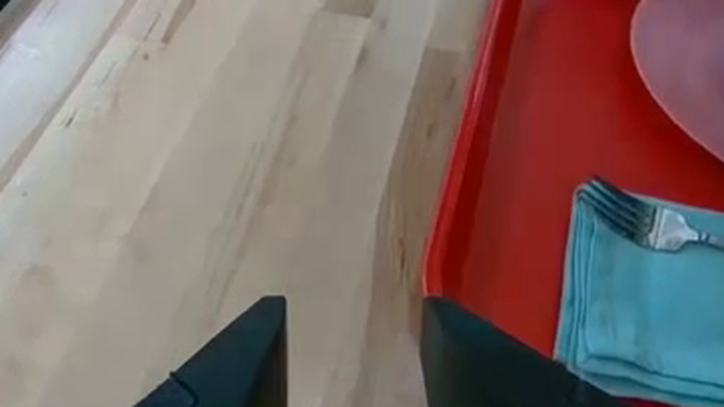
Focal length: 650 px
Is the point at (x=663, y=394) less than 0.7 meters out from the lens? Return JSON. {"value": true}
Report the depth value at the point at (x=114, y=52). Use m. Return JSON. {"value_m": 0.449}
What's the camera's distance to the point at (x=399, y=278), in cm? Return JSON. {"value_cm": 35.6}
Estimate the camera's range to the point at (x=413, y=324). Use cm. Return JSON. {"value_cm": 34.1}
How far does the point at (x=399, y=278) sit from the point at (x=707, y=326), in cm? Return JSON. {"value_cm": 15.7}
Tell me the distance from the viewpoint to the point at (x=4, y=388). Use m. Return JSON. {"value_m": 0.304}
